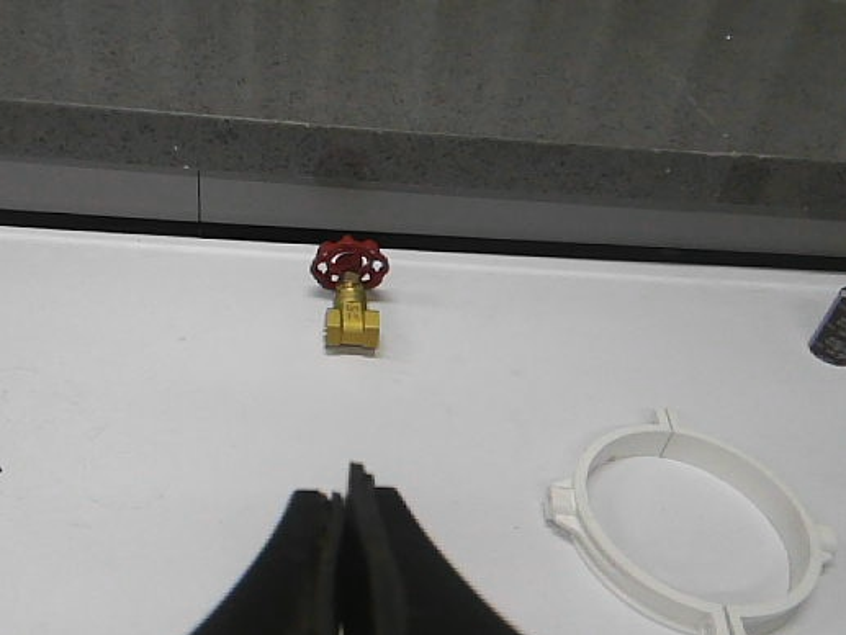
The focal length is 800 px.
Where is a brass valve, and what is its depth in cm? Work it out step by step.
Position in the image: (349, 265)
Opposite edges: (344, 345), (352, 238)
Size in pixels = √((352 - 344)² + (345 - 238)²) = 107 px
Actual size ≈ 7.3 cm
Distance from the camera = focal length · actual size / size in pixels = 800 · 7.3 / 107 = 54.6 cm
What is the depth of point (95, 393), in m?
0.464
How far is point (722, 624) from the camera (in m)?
0.362
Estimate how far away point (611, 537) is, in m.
0.418
